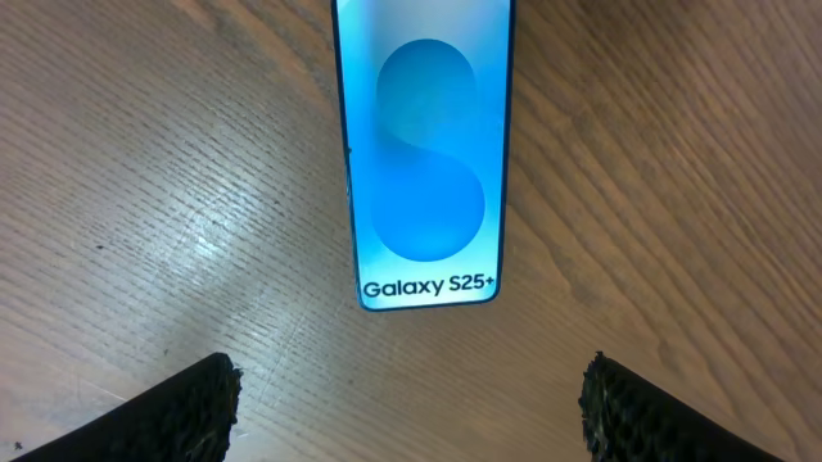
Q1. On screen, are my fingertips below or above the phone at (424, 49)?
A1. Below

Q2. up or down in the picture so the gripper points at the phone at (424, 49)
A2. Up

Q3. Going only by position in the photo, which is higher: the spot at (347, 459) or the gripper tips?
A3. The gripper tips

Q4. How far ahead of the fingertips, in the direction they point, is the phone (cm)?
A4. 12 cm

